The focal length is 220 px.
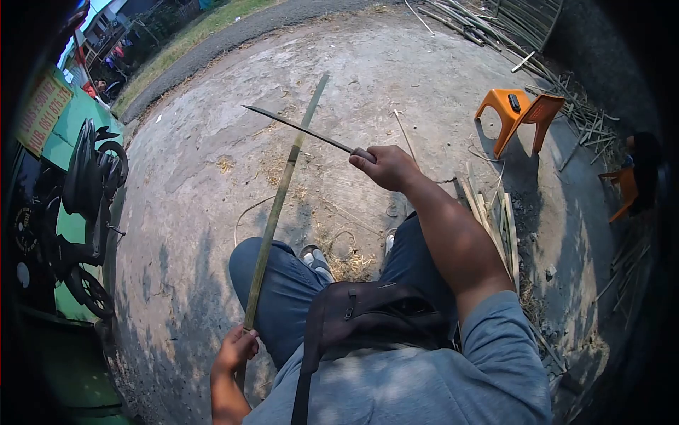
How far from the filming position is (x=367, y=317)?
262 mm

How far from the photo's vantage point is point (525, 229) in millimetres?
733

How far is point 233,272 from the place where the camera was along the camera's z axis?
1.414 feet

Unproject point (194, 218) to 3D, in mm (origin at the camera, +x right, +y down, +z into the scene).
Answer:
(-740, 12, 918)

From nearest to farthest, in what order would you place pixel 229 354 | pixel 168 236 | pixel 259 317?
pixel 229 354 → pixel 259 317 → pixel 168 236

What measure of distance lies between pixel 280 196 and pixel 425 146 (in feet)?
2.420

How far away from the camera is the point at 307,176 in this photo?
92.9 centimetres

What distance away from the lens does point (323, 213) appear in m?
0.880

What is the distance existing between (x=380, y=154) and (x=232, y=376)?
21.17 inches

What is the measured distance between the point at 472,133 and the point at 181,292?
5.403ft

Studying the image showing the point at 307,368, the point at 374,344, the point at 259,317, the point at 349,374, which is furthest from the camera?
the point at 259,317

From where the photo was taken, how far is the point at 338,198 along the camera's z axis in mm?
882

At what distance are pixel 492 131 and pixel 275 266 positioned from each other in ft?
3.816

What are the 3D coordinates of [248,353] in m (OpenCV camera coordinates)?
(-0.196, 0.291, 0.366)

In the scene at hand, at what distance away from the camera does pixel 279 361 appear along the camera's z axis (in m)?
0.421

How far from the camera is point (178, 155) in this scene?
3.602 ft

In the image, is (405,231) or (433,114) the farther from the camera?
(433,114)

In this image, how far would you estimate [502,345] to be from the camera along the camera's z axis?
0.181 m

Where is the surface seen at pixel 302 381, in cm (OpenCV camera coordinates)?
(-4.4, 19.2, 19.9)

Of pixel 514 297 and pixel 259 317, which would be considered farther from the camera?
pixel 259 317

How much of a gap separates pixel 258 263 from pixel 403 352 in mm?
313

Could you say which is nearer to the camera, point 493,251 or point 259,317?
point 493,251

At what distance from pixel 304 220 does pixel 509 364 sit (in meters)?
0.816
